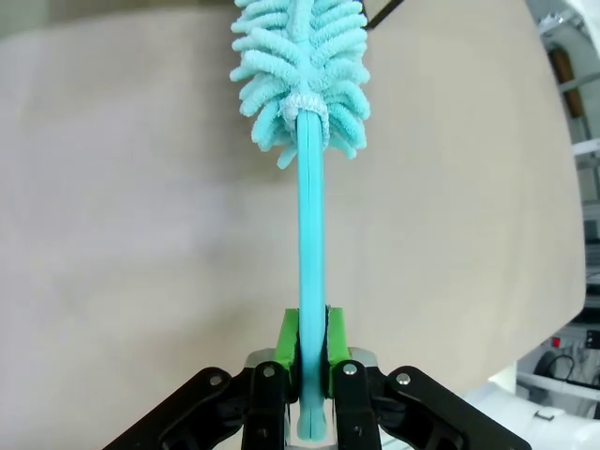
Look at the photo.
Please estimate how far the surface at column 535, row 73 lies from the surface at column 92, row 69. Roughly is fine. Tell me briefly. About 622 mm.
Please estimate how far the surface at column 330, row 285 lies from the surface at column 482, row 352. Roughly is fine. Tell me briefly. About 227 mm.
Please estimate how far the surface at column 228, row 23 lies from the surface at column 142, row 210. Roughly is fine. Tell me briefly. About 172 mm.
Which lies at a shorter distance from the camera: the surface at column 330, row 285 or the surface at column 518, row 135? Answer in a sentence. It's the surface at column 330, row 285.
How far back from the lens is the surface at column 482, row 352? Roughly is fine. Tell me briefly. Around 349 mm.
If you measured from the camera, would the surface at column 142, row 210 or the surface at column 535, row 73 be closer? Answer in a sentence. The surface at column 142, row 210 is closest.
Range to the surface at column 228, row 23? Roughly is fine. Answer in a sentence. That's 249 mm.
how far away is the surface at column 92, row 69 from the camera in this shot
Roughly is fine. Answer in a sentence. The surface at column 92, row 69 sits about 207 mm away.
